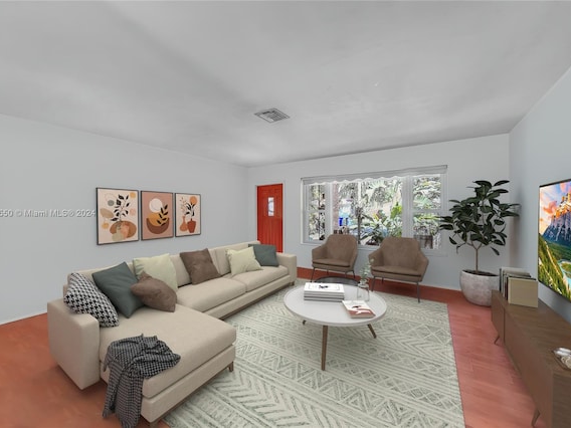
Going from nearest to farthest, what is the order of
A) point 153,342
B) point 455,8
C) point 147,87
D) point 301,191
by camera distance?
point 455,8
point 153,342
point 147,87
point 301,191

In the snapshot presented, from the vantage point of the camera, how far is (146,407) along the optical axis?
1.42 meters

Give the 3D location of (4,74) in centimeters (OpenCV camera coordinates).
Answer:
(-238, -118, 206)

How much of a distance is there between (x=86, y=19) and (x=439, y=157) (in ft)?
15.2

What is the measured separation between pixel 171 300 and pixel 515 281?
3.15 meters

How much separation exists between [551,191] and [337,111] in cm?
209

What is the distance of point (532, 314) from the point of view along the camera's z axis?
1.93 m

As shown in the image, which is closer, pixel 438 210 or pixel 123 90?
pixel 123 90

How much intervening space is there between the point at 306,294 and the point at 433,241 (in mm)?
2933

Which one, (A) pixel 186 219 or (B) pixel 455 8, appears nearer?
(B) pixel 455 8

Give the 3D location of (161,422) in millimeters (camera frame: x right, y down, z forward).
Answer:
(-803, 1351, 1559)

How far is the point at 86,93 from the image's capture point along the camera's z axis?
2.38 metres

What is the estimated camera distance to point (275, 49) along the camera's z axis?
1729 millimetres

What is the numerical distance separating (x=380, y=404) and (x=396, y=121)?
301 centimetres

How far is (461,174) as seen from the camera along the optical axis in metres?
3.89

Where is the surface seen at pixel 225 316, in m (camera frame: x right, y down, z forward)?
(-0.73, 1.26, 2.94)

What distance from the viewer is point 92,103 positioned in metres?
2.59

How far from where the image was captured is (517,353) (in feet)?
5.77

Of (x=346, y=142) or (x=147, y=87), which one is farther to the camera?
(x=346, y=142)

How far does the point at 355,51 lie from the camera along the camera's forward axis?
1.74 m

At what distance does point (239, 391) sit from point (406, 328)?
6.43 feet

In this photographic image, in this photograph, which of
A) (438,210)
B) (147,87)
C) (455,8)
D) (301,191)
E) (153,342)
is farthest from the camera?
(301,191)

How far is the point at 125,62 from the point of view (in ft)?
6.20
